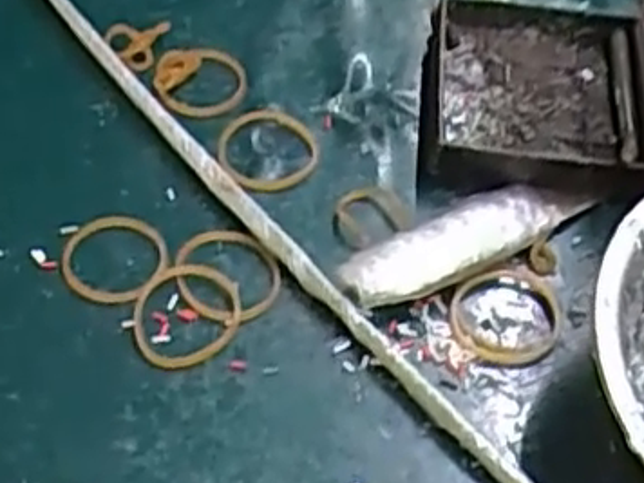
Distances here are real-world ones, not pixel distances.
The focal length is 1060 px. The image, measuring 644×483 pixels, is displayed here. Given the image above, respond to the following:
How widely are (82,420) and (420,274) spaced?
97 millimetres

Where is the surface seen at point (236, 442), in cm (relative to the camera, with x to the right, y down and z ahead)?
(-2.2, 5.0, 26.4)

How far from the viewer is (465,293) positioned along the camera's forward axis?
11.41 inches

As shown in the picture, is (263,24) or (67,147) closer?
(67,147)

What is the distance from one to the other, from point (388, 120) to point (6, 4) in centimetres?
13.5

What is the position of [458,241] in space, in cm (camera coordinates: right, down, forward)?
(3.8, 0.0, 29.4)

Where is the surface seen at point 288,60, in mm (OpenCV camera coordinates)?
(-11, -58, 338)

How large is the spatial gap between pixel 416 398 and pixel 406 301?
2.7 centimetres

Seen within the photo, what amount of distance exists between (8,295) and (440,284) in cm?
11.8

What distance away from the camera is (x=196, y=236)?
0.30m

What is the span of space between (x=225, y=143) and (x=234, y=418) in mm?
90

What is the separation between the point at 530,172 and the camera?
1.020 ft

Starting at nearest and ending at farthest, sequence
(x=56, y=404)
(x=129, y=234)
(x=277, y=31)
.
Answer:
(x=56, y=404)
(x=129, y=234)
(x=277, y=31)

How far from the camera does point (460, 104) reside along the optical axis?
1.066 ft

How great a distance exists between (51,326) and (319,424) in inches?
3.01

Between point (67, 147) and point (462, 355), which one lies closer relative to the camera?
point (462, 355)

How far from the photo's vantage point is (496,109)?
0.32 m

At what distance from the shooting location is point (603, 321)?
246 mm

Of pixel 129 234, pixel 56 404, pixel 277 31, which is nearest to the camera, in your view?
pixel 56 404

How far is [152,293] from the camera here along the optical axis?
28.5 cm

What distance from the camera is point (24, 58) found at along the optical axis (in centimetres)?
33.4

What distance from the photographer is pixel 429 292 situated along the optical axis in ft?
0.94

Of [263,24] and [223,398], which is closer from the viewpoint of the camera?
[223,398]
